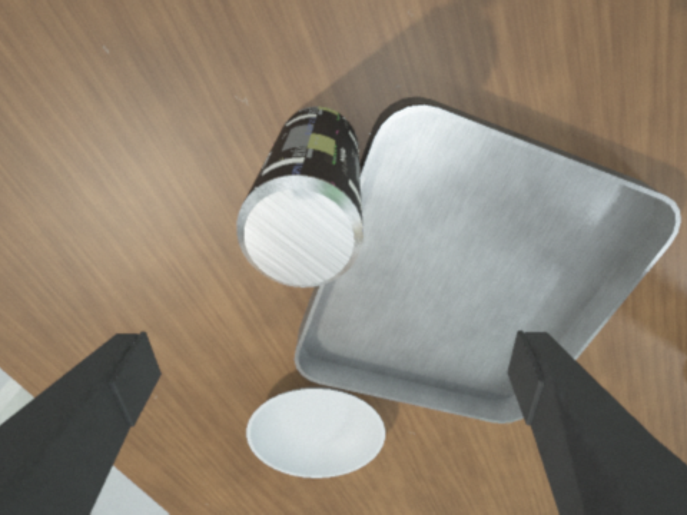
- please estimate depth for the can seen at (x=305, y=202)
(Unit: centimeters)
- 17.1cm
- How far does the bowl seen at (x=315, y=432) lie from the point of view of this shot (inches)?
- 17.5in
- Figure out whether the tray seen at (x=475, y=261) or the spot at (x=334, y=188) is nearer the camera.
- the spot at (x=334, y=188)
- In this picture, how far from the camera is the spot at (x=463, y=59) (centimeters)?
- 26.5cm
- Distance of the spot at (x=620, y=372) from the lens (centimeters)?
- 40.4cm
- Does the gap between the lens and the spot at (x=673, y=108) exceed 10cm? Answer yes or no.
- yes
